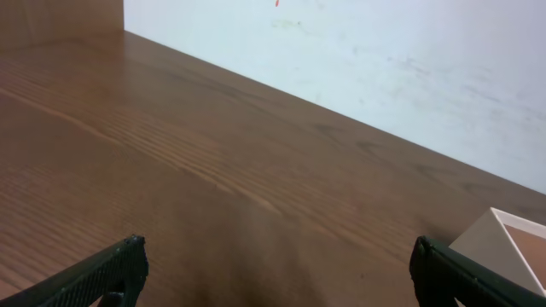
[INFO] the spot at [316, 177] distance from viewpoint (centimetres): 40.7
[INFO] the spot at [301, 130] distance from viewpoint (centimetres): 50.9
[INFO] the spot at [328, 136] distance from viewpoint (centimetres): 52.1
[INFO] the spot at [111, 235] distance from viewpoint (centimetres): 25.4
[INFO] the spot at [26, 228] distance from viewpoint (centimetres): 23.9
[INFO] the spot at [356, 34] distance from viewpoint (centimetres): 52.5
